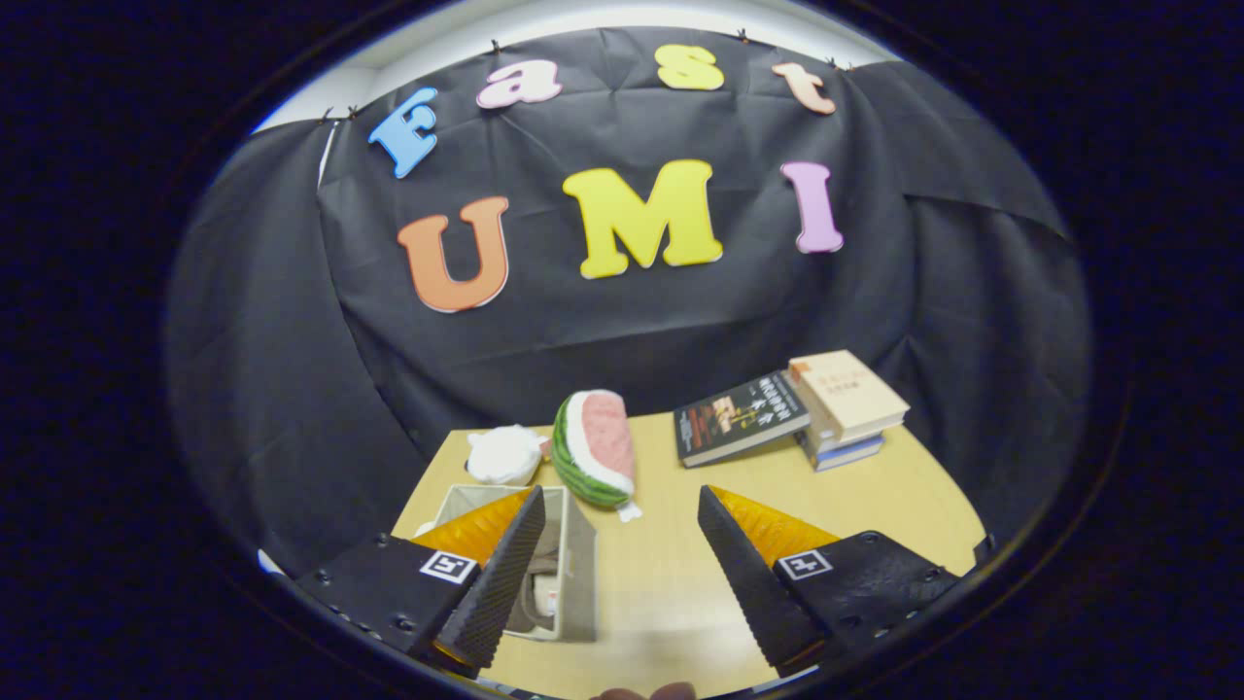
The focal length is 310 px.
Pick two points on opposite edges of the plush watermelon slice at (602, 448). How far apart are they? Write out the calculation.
Actual span ≈ 14.2 cm
Opposite edges: (552, 448), (632, 448)
Span in pixels = 632 − 552 = 80 px
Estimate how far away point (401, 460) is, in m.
0.79
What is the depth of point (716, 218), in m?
0.68
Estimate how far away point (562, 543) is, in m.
0.28
